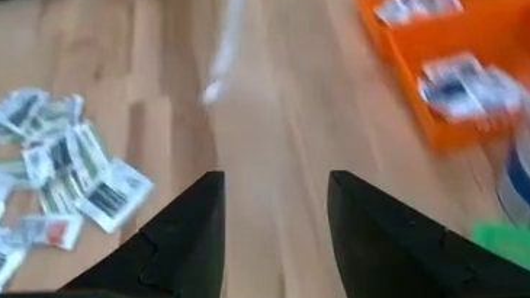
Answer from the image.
Query: If the picture stays fixed, which way must the frame move to put the orange bin at (514, 39) in the centre, left or right?
Result: right
Query: Which way does the orange bin at (514, 39) travel if it's shoved outward, away from the photo's middle, left or right?
Result: right
